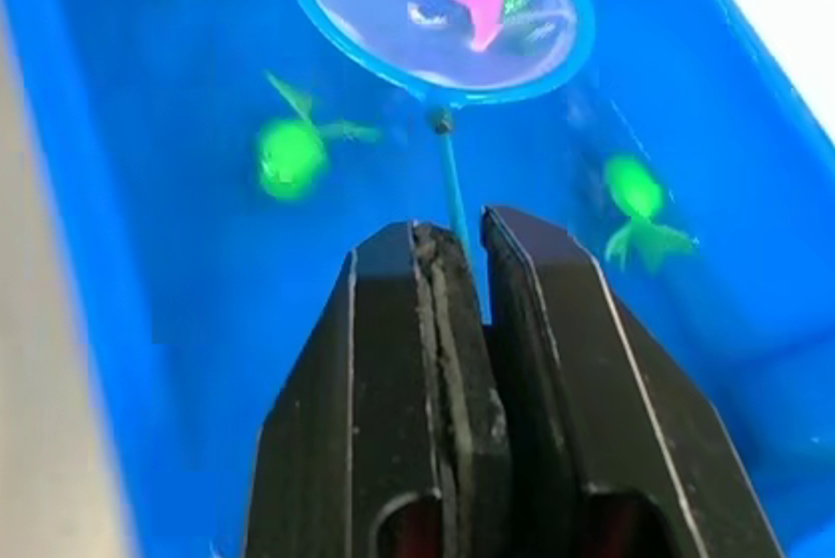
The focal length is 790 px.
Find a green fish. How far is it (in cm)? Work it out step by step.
Location: (636, 193)
Edge pixels: (604, 177), (659, 263)
Span in pixels = sqrt((659 - 604)**2 + (263 - 177)**2) = 102 px
Actual span ~ 3.2 cm
Distance = focal length * actual span / span in pixels = 790 * 3.2 / 102 = 24.8 cm
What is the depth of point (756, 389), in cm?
22.8
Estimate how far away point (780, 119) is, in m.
0.216
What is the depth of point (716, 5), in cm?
22.5
